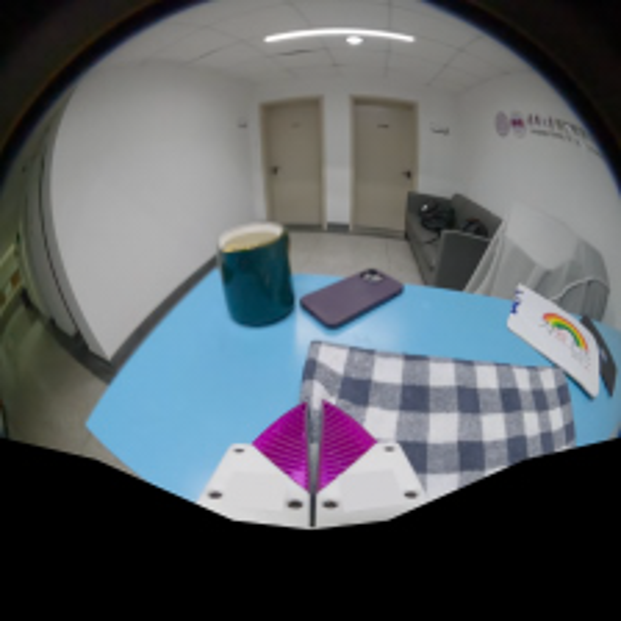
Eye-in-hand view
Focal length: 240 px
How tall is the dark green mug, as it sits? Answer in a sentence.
It stands 0.118 meters high.
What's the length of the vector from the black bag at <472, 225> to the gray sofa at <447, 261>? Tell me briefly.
Roughly 0.698 meters in a straight line.
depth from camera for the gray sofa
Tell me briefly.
1.497 meters, roughly.
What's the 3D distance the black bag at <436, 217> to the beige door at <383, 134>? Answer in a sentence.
My estimate is 1.598 meters.
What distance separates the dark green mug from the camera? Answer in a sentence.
That's 0.279 meters.
